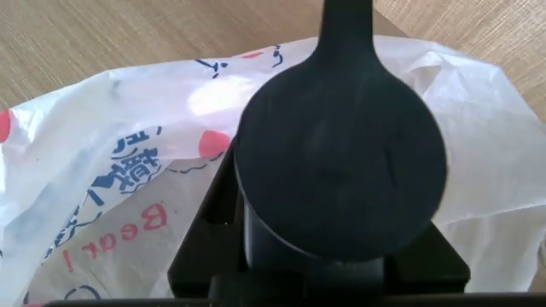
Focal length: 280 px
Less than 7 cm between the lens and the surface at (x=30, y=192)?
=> no
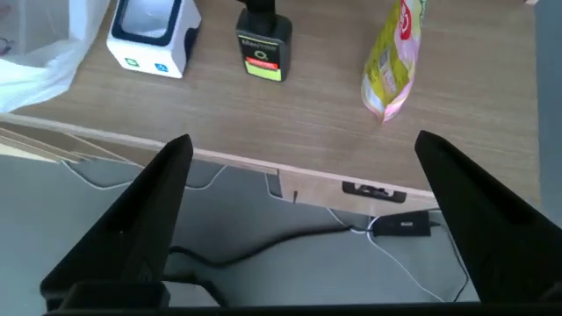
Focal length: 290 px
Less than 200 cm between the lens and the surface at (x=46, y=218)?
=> yes
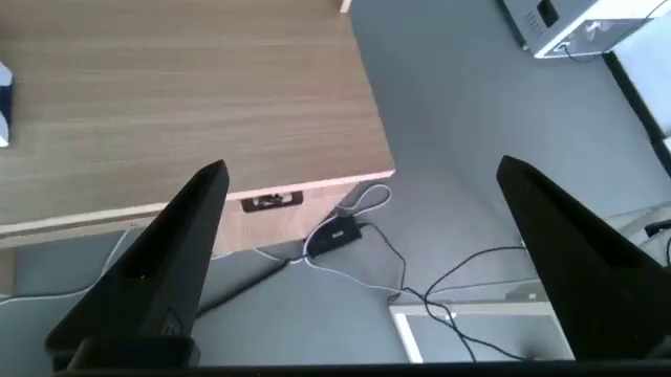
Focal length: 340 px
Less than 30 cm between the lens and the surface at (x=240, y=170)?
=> no
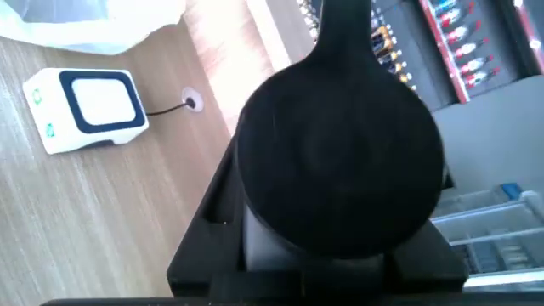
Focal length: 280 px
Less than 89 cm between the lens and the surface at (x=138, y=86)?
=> yes
